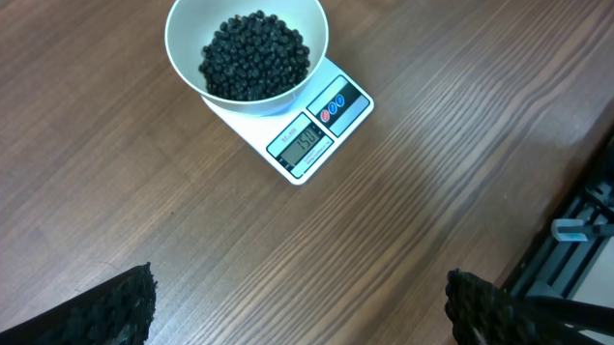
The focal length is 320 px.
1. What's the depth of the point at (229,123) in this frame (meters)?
0.382 m
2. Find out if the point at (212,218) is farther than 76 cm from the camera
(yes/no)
no
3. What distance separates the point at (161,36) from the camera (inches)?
16.9 in
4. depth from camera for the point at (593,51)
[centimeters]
46.2 cm
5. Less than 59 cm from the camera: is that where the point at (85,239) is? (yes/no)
yes
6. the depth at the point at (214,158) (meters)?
0.392 m
